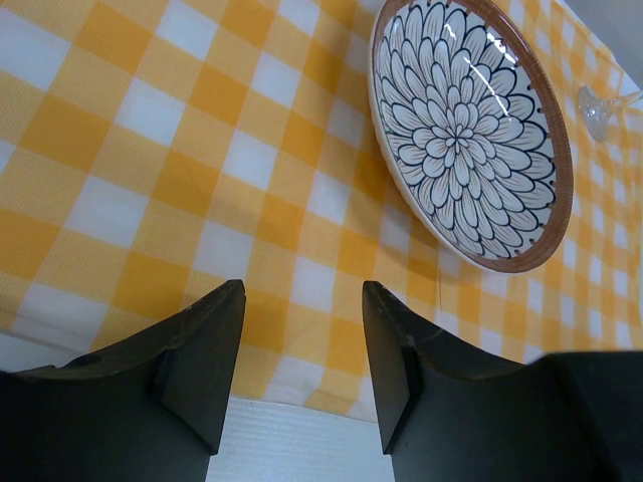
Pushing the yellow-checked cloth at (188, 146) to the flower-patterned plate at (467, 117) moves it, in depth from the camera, farther
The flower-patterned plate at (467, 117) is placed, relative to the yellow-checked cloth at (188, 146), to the right in this shot.
